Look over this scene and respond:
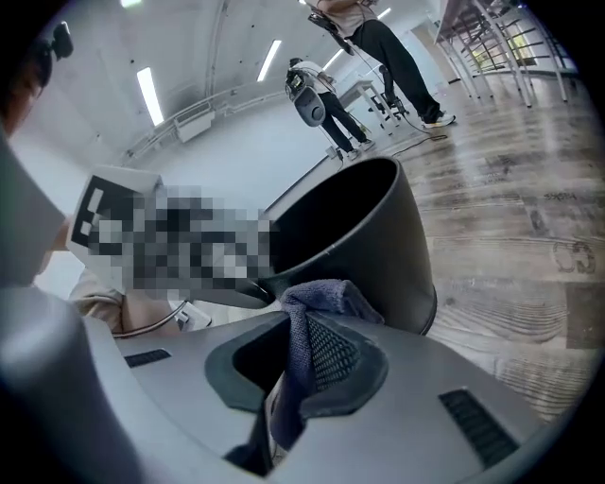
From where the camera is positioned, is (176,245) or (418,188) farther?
(418,188)

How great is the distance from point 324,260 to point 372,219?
4.0 cm

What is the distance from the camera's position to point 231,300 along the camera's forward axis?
116mm

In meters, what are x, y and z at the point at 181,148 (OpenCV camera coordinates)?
(-2.764, -2.098, 2.386)

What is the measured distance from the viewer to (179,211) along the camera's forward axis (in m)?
0.094

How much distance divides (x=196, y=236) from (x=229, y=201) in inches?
133.77

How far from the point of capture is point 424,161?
1.637 feet

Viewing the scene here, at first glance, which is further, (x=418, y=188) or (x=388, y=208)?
(x=418, y=188)

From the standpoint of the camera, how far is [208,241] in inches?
4.39

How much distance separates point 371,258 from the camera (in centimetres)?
9.3

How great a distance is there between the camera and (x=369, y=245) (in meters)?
0.089

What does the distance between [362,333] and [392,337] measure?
0.015m

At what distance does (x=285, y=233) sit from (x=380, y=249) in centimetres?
20.2

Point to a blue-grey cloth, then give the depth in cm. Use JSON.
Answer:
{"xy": [321, 301], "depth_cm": 10.1}

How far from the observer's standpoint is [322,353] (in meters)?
0.079

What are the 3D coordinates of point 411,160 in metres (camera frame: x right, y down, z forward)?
(0.592, -0.424, 0.592)

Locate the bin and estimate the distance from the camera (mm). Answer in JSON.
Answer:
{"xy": [364, 233], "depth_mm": 85}

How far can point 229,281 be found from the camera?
4.58 inches

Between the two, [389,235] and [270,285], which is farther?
[270,285]
